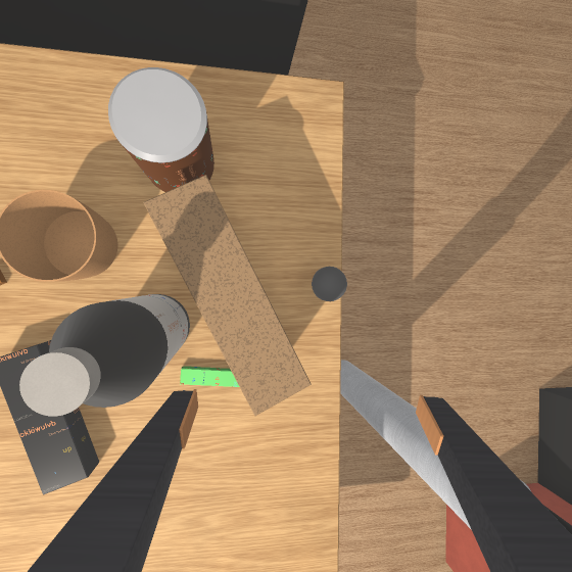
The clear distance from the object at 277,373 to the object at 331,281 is 5.6 cm.
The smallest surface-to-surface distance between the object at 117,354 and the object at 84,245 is 4.1 cm.
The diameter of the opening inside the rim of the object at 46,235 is 7.6 cm.
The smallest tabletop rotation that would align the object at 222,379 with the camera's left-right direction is 6°.
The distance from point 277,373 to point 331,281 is 12.8 cm.
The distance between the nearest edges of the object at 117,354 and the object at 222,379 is 1.8 cm.
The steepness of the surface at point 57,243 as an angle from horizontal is 0°.
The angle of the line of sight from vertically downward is 9°.
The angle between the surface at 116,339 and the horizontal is 62°.
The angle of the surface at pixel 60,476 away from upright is 90°.
